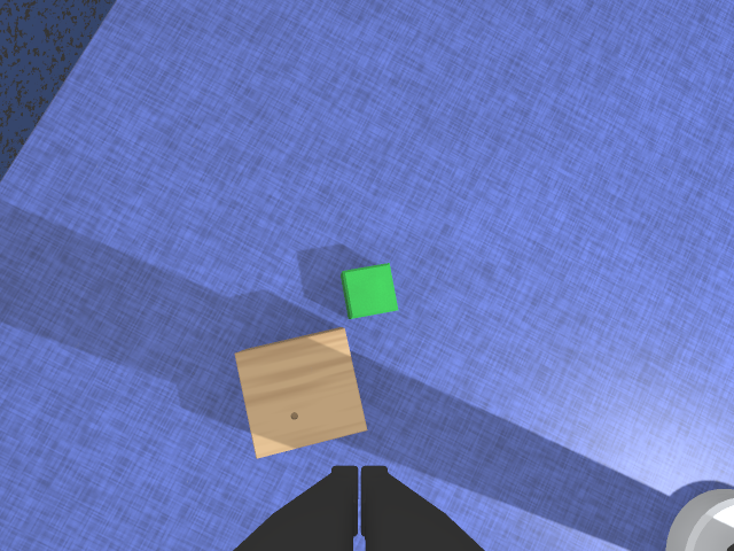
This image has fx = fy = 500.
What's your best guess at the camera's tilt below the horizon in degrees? 82°
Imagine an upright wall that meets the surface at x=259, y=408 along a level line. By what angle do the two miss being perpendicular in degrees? 0°
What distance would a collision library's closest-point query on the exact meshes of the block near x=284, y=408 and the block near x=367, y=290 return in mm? 7 millimetres
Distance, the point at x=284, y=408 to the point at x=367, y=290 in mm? 85 millimetres
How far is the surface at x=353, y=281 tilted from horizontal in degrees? 0°
